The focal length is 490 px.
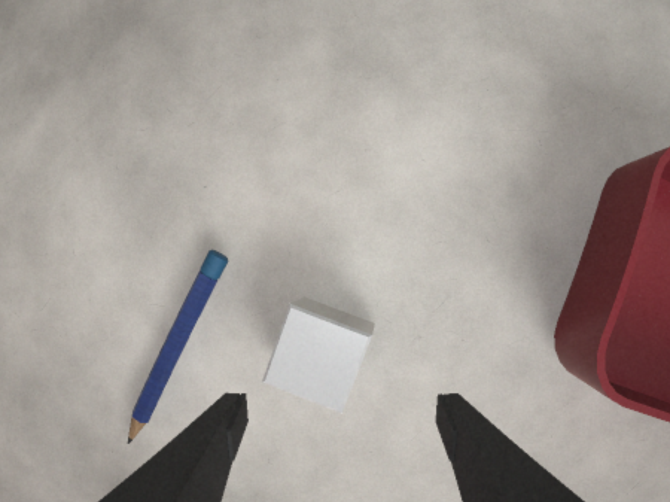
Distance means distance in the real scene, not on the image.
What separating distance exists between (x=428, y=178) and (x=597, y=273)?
0.089m

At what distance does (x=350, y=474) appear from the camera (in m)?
0.223

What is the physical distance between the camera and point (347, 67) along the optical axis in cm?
22.5

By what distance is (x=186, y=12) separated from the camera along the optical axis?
0.773 ft

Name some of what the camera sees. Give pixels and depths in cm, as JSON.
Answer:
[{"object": "block", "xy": [319, 353], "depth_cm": 19.0}, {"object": "pencil", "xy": [176, 340], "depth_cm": 22.3}]

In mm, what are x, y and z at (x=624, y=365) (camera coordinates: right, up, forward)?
(142, -58, 205)

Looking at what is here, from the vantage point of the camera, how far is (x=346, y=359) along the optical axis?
189 millimetres

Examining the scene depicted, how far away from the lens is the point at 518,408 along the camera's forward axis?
0.214 metres

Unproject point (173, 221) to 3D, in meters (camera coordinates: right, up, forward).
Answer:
(-0.081, 0.015, 0.234)

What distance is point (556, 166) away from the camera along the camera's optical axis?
0.700ft

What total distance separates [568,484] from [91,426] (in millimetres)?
260

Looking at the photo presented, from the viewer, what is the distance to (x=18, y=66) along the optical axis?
249 mm

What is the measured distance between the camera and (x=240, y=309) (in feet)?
0.755

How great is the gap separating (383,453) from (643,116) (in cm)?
21.5
